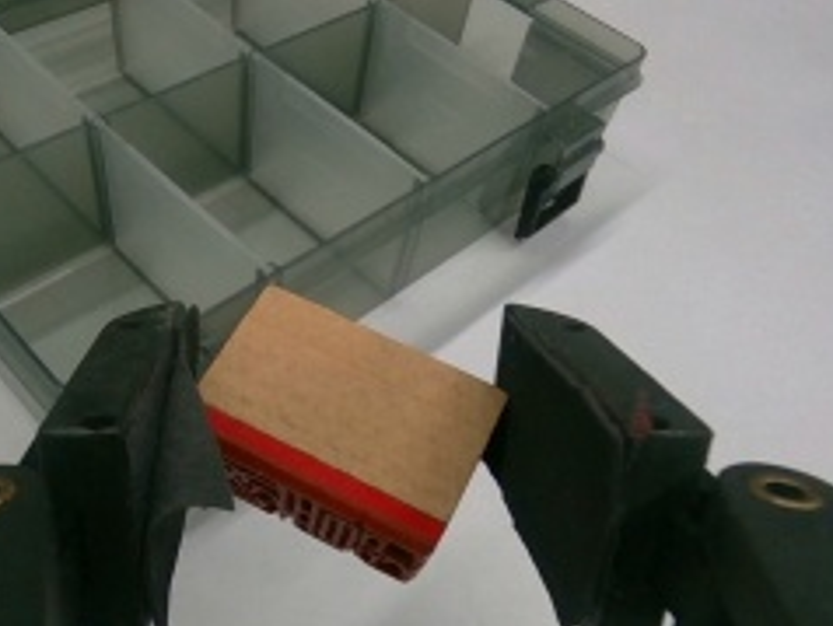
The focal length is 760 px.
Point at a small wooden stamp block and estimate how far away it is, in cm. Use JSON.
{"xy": [348, 417], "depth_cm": 10.0}
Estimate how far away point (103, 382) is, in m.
0.084
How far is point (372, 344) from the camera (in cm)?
10.5
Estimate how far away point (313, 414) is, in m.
0.100
